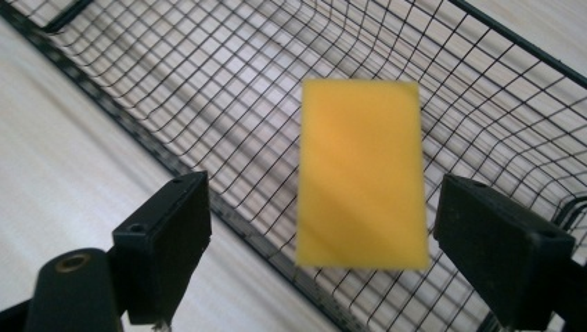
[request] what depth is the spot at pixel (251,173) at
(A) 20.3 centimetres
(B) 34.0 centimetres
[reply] A
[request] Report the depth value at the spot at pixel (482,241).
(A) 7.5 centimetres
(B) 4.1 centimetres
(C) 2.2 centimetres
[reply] A
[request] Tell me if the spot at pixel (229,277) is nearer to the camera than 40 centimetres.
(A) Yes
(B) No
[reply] A
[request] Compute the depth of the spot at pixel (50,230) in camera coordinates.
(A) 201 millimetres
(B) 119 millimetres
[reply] A
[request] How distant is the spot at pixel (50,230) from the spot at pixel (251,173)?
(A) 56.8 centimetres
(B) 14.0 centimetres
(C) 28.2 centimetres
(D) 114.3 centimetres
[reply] B
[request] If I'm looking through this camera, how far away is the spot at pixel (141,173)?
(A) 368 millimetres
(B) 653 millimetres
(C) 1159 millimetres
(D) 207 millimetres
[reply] D
